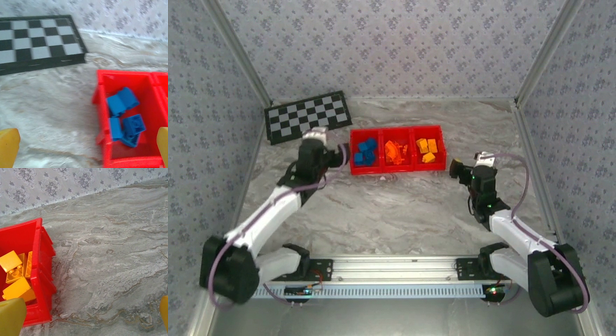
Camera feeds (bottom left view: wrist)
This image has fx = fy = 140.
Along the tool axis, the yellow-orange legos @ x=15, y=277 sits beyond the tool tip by 14 cm.
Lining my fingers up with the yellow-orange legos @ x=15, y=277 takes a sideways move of 14 cm to the left.
